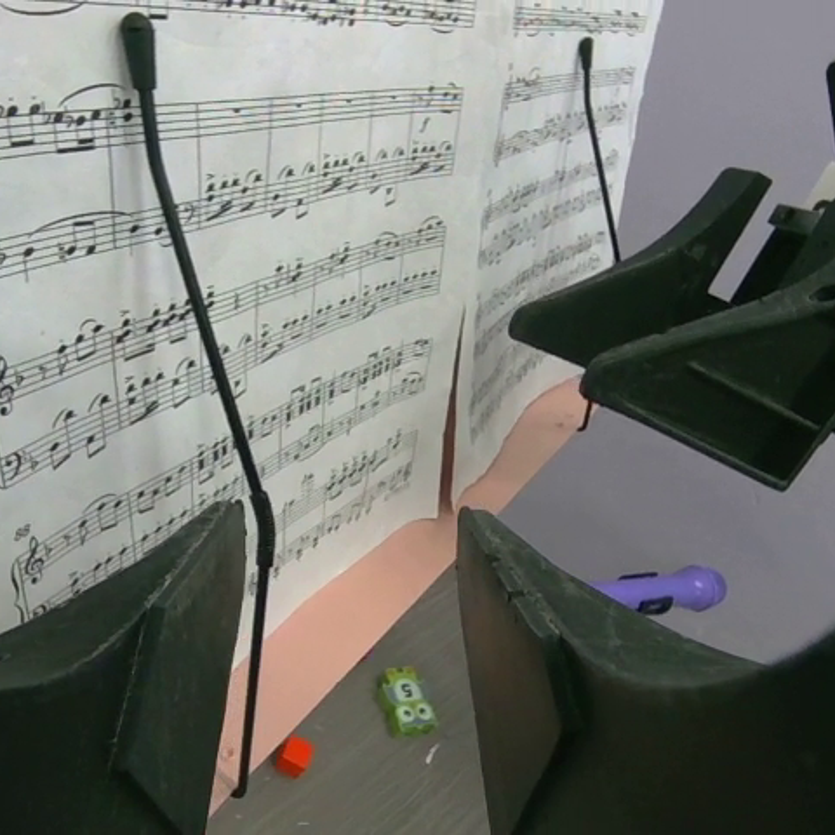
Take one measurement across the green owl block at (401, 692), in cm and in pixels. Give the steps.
Actual span ≈ 7.2 cm
Edge pixels: (392, 669), (418, 735)
Span in the image = √((418 − 392)² + (735 − 669)²) = 71 px
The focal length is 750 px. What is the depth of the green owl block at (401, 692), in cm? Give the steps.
Distance from the camera = focal length × actual span ÷ span in the image = 750 × 7.2 ÷ 71 = 76.1 cm
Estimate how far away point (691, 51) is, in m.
0.77
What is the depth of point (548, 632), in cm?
8.0
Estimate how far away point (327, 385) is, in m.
0.24
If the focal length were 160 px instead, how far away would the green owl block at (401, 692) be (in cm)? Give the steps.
Distance from the camera = focal length × actual span ÷ span in the image = 160 × 7.2 ÷ 71 = 16.2 cm
